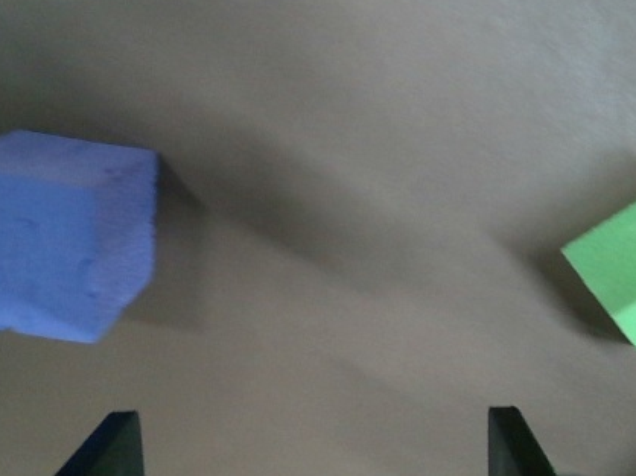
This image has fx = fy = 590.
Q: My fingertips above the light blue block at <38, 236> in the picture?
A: No.
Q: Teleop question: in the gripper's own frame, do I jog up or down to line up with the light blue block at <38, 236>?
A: Up.
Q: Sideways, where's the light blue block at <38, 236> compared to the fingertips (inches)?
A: Left 3.7 in.
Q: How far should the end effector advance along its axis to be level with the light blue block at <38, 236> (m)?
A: Around 0.036 m.
